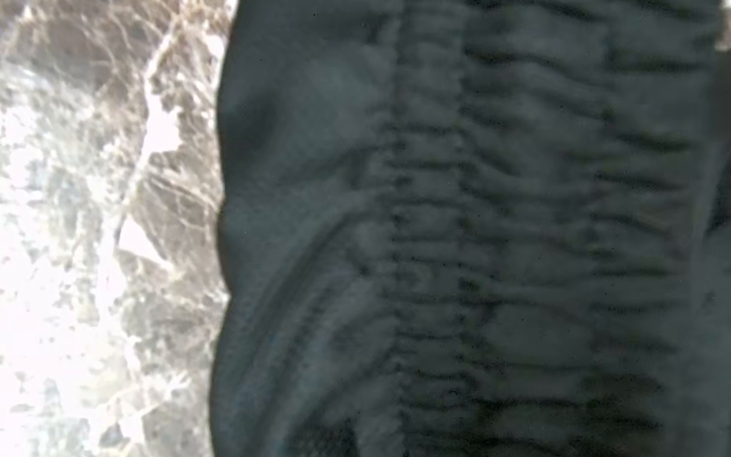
Depth to the point at (106, 78), please. Measure in mm.
124 mm, roughly.
Can you measure the point at (106, 78) to the point at (409, 1), in mm?
Close to 66 mm.
From where this photo was taken, how far away is the point at (141, 143), in mm?
121 mm, roughly.
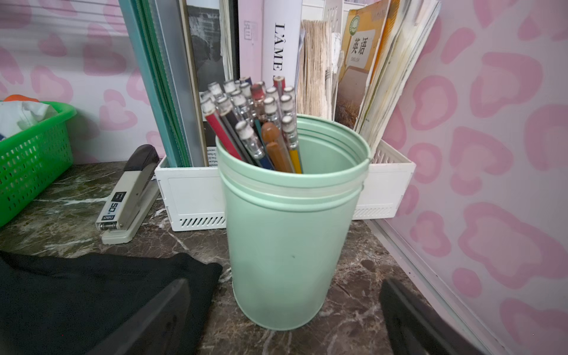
Depth to the point at (51, 175), please. Measure in mm.
321 mm, roughly.
Can you measure the point at (349, 179) to the point at (430, 191), in mm?
Close to 273 mm.
From where this photo was taken, how far away is the point at (85, 250), in mm?
239 mm, roughly.
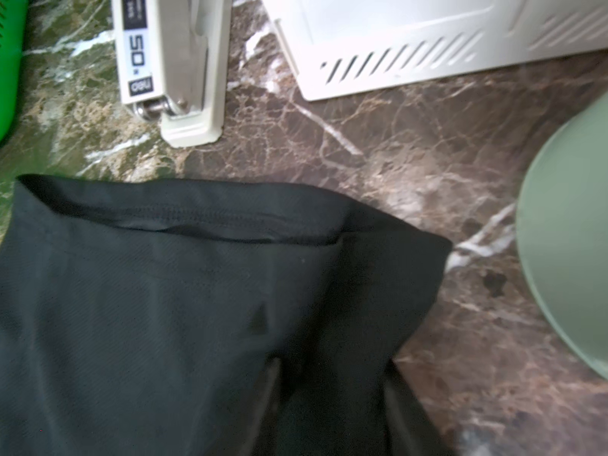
Depth to the point at (250, 263), please. Measure in mm.
117 mm, roughly.
Can you measure the point at (325, 164) to the point at (133, 417), in mm?
Close to 137 mm.
From where this photo was taken, how far away is the point at (310, 37), in mm?
94 mm, roughly.
